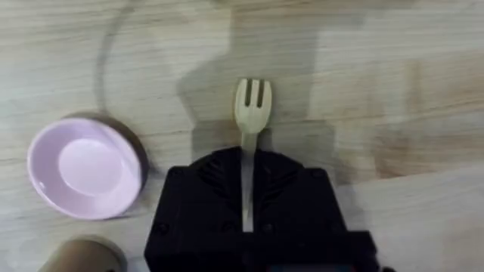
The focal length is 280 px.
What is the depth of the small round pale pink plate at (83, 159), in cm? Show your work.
Real size ≈ 7.6 cm
Edge pixels: (28, 168), (141, 168)
Size in pixels = 141 - 28 = 113 px
Depth = focal length * real size / size in pixels = 280 * 7.6 / 113 = 18.8 cm
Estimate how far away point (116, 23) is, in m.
0.18
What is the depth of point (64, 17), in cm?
17.5
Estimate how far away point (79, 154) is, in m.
0.20
